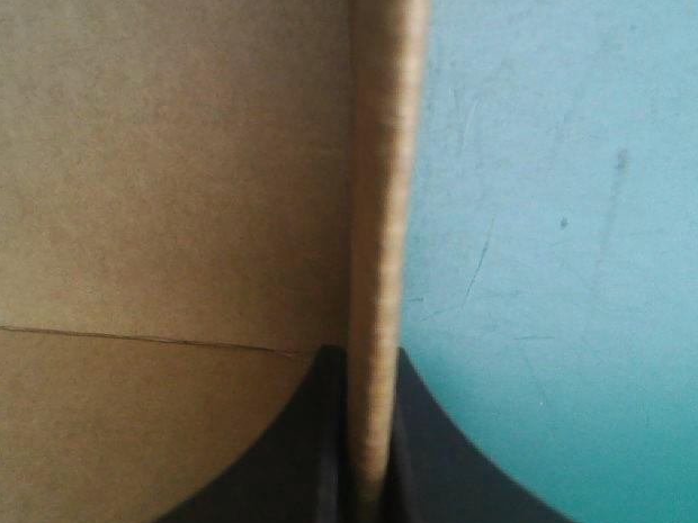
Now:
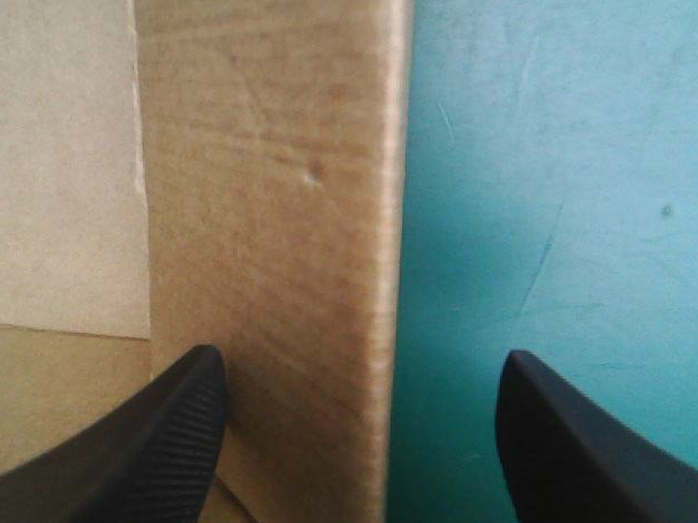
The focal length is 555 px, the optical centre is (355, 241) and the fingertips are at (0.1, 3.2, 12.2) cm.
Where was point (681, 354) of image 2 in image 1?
[576, 326]
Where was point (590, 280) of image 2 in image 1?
[513, 274]
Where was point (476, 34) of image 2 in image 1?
[433, 96]
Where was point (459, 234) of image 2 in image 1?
[422, 242]
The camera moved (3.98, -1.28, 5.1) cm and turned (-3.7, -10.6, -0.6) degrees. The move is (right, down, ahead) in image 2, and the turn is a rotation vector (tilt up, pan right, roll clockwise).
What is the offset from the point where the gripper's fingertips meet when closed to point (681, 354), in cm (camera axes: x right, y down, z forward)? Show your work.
Match in image 1: (576, 326)
Lens distortion: small
With the camera's turn undone = (576, 326) rotated by (3.7, 10.6, 0.6) degrees = (703, 299)
Shift in y = 299 − 354 = -55 px
Pixels from centre = 299 − 241 = 58 px
Depth = (focal length × move down − pixels from centre × move ahead) ÷ shift = (555 × (-1.28) − 58 × 5.1) ÷ (-55) = (-710.4 − 295.8) ÷ (-55) = -1006.2 ÷ (-55) = 18.3 cm
Right of the camera = (x − centre x) × depth ÷ focal length = (681 − 355) × 18.3 ÷ 555 = 10.7 cm
Down from the camera = (y − centre y) × depth ÷ focal length = (354 − 241) × 18.3 ÷ 555 = 3.7 cm
Offset = (right, down, depth) − fingertips = (10.7, 3.7, 18.3) − (0.1, 3.2, 12.2) = (10.6, 0.5, 6.1) cm
Is that point where the fingertips would close? no
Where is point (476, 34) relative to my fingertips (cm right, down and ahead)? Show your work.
Match in image 1: (433, 96)
Lens distortion: small
With the camera's turn undone = (433, 96) rotated by (3.7, 10.6, 0.6) degrees = (546, 51)
Shift in x = 546 − 476 = 70 px
Pixels from centre = 546 − 355 = 191 px
Depth = (focal length × move right − pixels from centre × move ahead) ÷ shift = (555 × 3.98 − 191 × 5.1) ÷ 70 = (2208.9 − 974.1) ÷ 70 = 1234.8 ÷ 70 = 17.6 cm
Right of the camera = (x − centre x) × depth ÷ focal length = (476 − 355) × 17.6 ÷ 555 = 3.8 cm
Down from the camera = (y − centre y) × depth ÷ focal length = (34 − 241) × 17.6 ÷ 555 = -6.6 cm
Offset = (right, down, depth) − fingertips = (3.8, -6.6, 17.6) − (0.1, 3.2, 12.2) = (3.7, -9.8, 5.4) cm
Is that point where the fingertips would close? no
